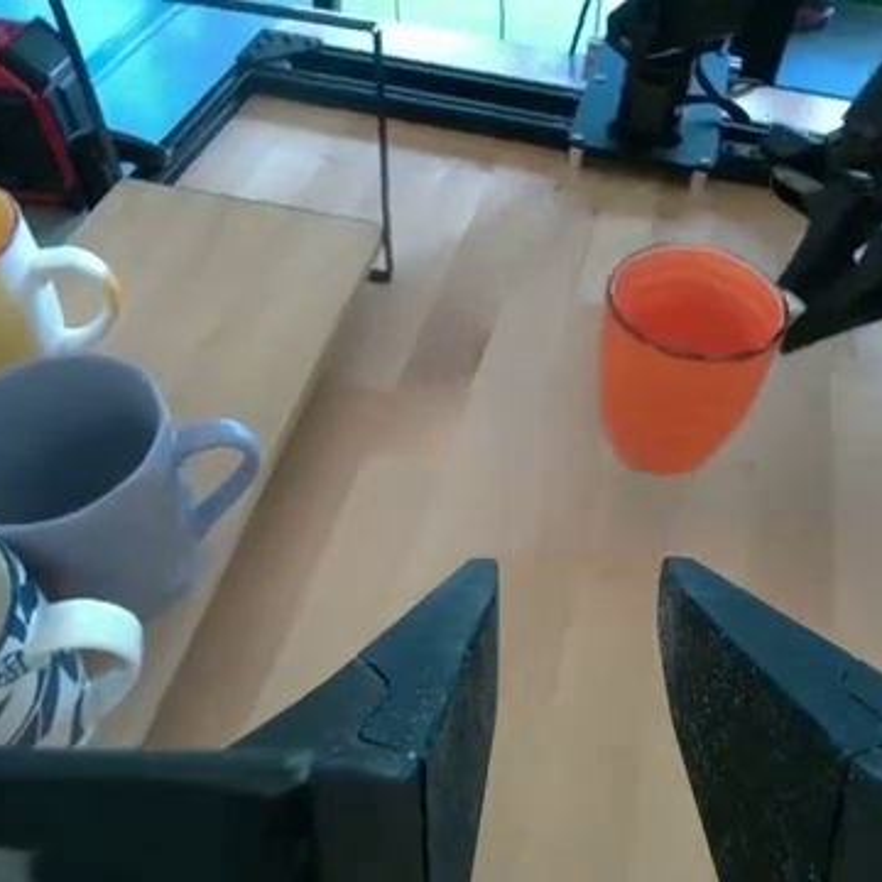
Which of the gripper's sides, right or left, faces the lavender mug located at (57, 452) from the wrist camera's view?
Left.
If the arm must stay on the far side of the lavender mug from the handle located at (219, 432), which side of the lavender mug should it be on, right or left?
Left.
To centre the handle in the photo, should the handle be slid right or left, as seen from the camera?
Right.
